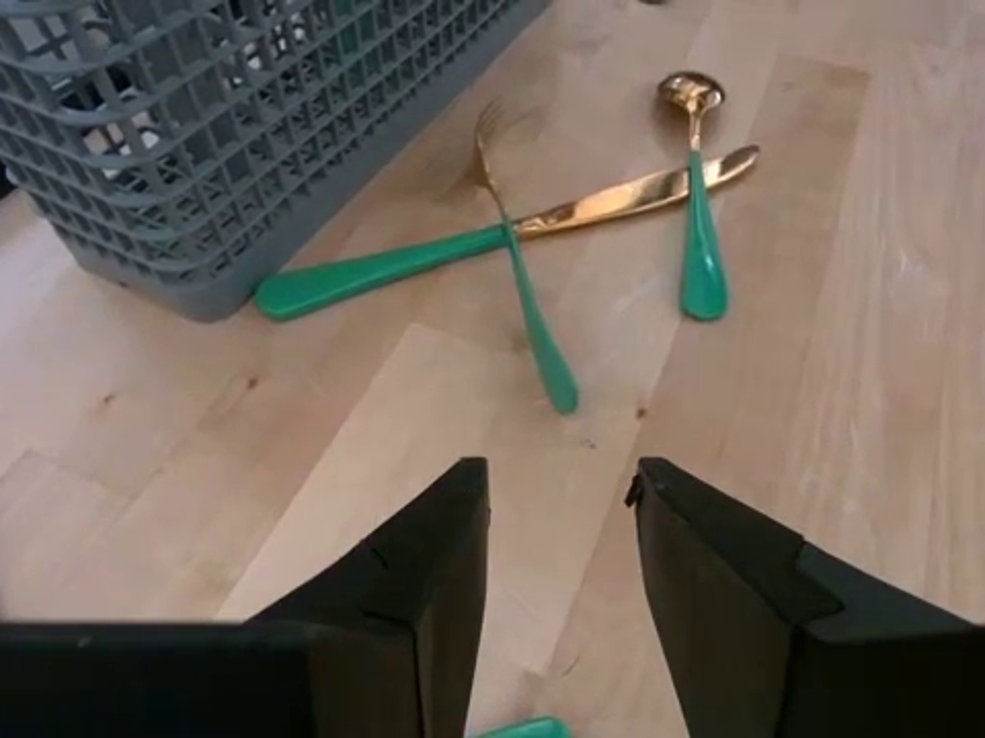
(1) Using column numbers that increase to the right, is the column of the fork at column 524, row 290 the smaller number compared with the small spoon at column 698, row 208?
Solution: yes
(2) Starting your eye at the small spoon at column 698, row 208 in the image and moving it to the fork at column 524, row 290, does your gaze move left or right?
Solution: left
